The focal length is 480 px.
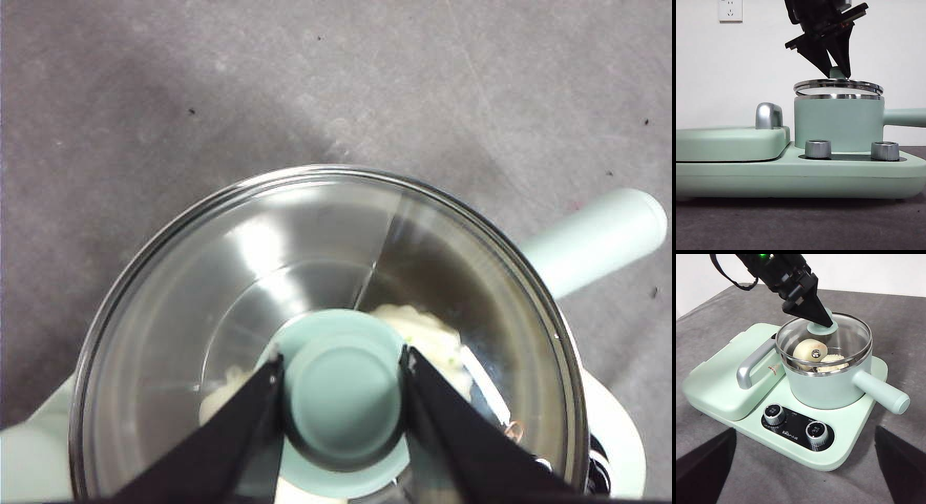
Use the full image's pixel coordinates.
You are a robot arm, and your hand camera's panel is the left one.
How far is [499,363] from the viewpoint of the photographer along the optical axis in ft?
0.533

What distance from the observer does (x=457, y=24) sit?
1.160ft

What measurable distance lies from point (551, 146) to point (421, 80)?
104 millimetres

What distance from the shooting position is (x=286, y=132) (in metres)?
0.326

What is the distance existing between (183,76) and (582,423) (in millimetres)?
309

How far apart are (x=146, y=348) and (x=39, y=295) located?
18.1 cm

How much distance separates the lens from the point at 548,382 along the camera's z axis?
0.155 meters

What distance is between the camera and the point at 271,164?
1.054 ft

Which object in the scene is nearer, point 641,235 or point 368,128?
point 641,235

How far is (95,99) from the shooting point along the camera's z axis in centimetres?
31.9

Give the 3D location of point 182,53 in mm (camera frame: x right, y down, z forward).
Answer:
(-111, -137, 330)

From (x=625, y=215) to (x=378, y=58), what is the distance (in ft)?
0.682

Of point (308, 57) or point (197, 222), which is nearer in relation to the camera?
point (197, 222)

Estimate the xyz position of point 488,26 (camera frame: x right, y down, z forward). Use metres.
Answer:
(0.107, -0.168, 0.356)

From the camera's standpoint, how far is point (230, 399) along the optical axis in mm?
96

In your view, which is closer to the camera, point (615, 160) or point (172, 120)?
point (172, 120)

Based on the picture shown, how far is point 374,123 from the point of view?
0.333 m
